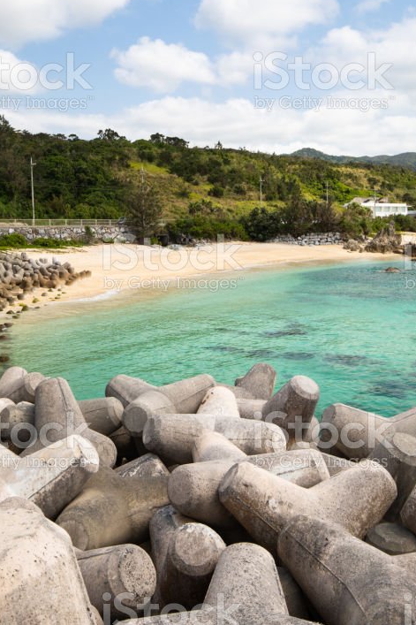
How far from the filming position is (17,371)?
8.78 m

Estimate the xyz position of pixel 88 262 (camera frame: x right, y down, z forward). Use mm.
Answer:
(-7491, -3170, 36886)

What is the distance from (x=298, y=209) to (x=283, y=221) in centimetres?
202

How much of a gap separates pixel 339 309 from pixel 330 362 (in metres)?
9.42

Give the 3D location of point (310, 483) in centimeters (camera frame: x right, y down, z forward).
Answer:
(80, 132, 487)

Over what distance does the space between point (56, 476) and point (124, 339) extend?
12.8m

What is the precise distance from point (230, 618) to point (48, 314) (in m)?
19.2

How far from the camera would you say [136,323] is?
64.1 ft

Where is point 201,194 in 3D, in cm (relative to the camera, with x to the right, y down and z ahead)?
(-78, -1496, 7423)

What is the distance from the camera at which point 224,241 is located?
55.1 metres

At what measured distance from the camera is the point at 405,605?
10.0ft

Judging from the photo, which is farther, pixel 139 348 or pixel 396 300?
pixel 396 300

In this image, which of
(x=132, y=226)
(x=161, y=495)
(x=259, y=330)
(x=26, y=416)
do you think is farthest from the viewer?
(x=132, y=226)

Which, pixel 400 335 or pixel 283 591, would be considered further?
pixel 400 335

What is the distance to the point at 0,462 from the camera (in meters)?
5.07

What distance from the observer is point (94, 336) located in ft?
57.1

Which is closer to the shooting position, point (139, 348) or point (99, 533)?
point (99, 533)

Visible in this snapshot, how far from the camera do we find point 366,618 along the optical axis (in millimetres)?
3071

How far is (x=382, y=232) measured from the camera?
58.6 metres

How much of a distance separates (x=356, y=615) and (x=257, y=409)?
14.4 ft

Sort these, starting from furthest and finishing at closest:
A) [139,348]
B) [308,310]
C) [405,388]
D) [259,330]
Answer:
[308,310]
[259,330]
[139,348]
[405,388]

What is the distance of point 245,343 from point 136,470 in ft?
38.4

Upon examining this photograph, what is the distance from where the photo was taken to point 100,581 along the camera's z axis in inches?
137
